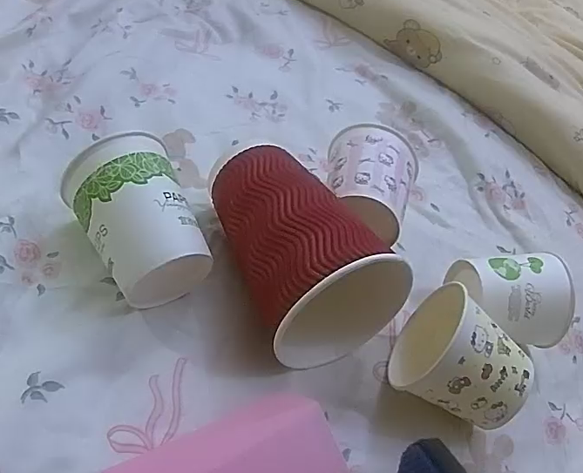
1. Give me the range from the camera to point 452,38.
549 mm
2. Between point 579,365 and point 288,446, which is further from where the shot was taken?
point 579,365
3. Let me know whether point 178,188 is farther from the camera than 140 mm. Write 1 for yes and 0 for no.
1
